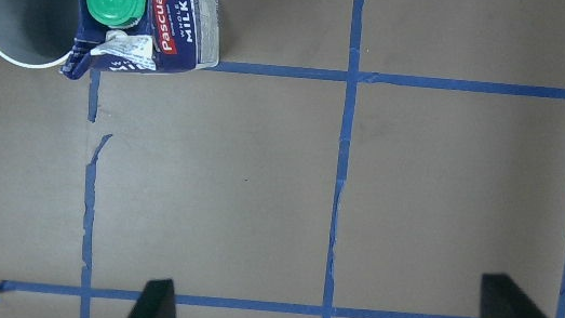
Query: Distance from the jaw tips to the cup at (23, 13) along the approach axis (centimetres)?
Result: About 27.6 centimetres.
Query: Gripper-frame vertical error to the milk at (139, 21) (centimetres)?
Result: You'd move 9.5 centimetres up.
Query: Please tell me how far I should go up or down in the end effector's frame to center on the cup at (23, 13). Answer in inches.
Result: It's 4.4 inches up.
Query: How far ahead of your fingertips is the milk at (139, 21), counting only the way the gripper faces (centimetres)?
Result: 13.3 centimetres along the approach axis.
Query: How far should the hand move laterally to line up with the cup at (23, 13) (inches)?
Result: Maybe 9.4 inches to the left.
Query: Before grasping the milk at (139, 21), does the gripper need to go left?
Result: Yes.
